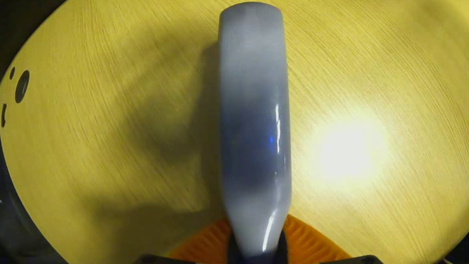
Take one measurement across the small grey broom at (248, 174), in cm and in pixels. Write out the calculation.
Actual size ≈ 3.5 cm
Edges: (220, 175), (290, 173)
Apparent size = sqrt((290 - 220)^2 + (175 - 173)^2) = 70 px
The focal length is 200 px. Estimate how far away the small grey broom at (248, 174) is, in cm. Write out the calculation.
Depth = focal length * actual size / apparent size = 200 * 3.5 / 70 = 10.0 cm
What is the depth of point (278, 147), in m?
0.095
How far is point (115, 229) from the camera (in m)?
0.120
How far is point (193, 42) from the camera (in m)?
0.139
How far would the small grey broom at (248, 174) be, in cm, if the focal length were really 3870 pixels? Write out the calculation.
Depth = focal length * actual size / apparent size = 3870 * 3.5 / 70 = 193.5 cm
